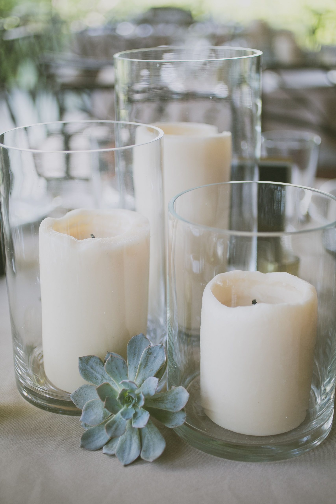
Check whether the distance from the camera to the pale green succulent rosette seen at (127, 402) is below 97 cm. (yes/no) yes
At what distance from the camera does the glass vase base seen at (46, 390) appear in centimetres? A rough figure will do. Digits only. 55
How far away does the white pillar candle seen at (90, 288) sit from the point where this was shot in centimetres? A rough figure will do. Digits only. 52
